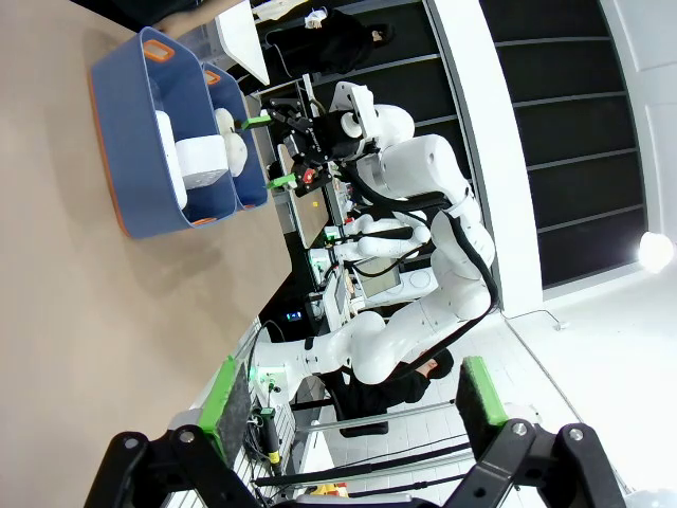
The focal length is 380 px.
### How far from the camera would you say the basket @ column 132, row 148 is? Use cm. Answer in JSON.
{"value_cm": 40}

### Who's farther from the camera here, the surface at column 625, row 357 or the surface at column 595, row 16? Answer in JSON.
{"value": "surface at column 595, row 16"}

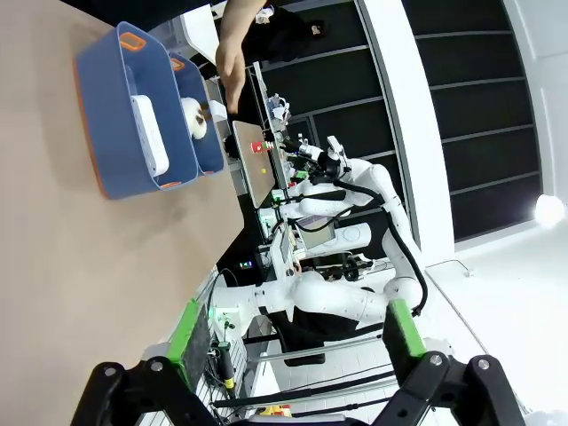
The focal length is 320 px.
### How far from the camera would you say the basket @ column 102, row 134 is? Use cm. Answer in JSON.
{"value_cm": 40}

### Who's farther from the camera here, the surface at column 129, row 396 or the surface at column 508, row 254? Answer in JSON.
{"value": "surface at column 508, row 254"}

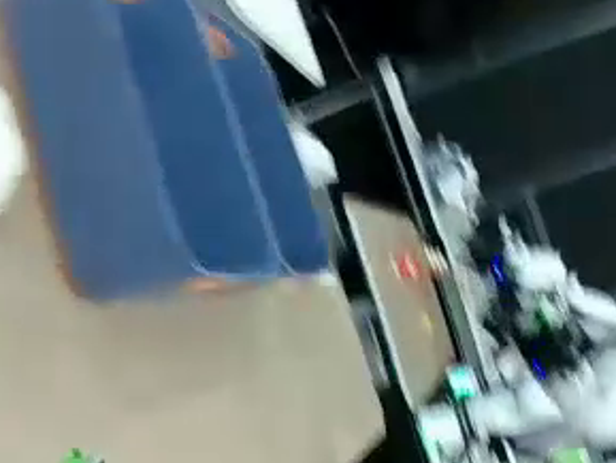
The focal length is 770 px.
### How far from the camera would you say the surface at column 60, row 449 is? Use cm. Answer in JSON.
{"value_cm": 45}

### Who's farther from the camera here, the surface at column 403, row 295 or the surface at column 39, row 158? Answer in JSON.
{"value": "surface at column 403, row 295"}

